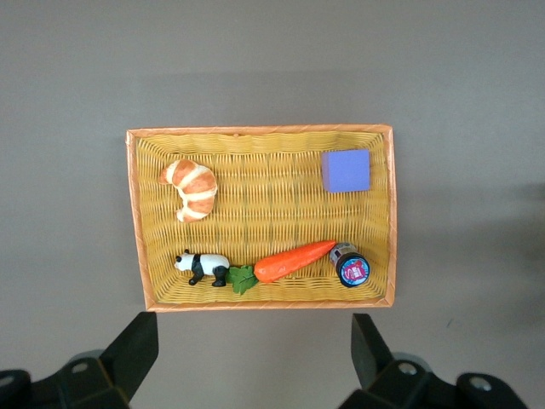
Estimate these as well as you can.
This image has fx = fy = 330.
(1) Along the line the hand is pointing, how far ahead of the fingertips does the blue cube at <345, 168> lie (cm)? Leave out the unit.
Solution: 33.1
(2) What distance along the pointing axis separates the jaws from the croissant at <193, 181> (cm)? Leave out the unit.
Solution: 34.1
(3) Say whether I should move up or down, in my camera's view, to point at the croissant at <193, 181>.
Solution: up
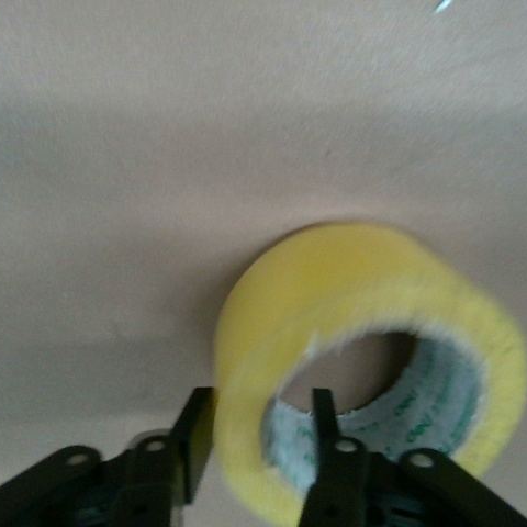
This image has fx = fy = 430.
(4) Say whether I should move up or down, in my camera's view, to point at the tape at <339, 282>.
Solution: up
